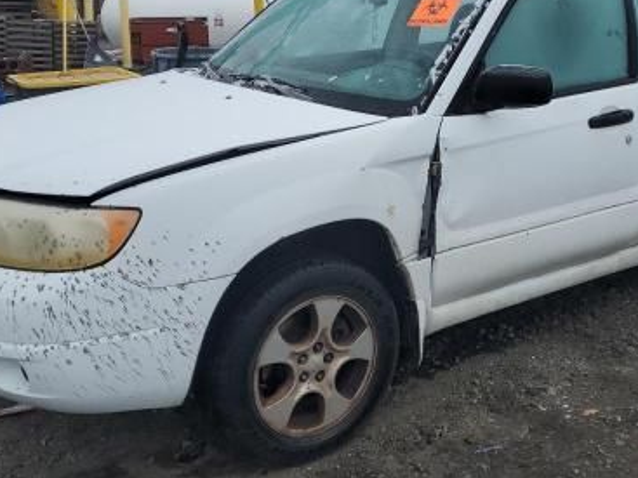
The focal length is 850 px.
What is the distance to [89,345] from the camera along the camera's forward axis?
2490 millimetres

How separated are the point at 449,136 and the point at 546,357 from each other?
1.25 metres

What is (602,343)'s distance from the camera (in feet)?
12.4

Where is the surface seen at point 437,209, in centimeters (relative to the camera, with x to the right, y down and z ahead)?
(42, -11, 298)

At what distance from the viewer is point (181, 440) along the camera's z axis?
10.4 feet

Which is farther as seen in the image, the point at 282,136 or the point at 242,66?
the point at 242,66

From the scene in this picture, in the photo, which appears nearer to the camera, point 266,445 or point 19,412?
point 266,445

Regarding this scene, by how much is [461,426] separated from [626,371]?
868 millimetres

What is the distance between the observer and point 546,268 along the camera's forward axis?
11.2 ft

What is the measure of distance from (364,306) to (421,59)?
0.95 meters

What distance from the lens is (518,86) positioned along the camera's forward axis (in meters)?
2.87

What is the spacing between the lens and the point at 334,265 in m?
2.81

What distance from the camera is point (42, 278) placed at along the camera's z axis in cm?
247

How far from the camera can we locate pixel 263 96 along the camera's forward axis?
3.18 meters

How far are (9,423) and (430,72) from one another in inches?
80.6

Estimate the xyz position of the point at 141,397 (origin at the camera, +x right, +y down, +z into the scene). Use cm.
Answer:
(-53, 47, 260)

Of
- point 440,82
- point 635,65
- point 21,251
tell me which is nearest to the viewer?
point 21,251

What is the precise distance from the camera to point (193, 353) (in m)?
2.61

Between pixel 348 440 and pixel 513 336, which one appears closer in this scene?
pixel 348 440

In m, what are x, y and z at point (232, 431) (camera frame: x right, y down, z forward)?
(-0.28, 0.62, 2.80)

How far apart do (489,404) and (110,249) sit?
1657mm

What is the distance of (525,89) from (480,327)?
1.42 meters

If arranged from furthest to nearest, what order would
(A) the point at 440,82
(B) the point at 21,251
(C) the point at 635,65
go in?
(C) the point at 635,65, (A) the point at 440,82, (B) the point at 21,251
